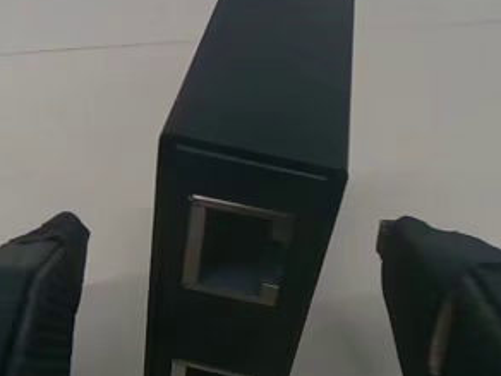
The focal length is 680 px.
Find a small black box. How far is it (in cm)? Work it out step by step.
Position in the image: (253, 112)
Opposite edges: (155, 195), (331, 233)
Size in the image = sqrt((331 - 155)**2 + (233 - 195)**2) = 180 px
Physical size ~ 2.1 cm
Depth = focal length * physical size / size in the image = 680 * 2.1 / 180 = 7.9 cm
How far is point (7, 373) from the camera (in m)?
0.065
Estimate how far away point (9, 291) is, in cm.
7.6
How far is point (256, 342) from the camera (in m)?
0.087
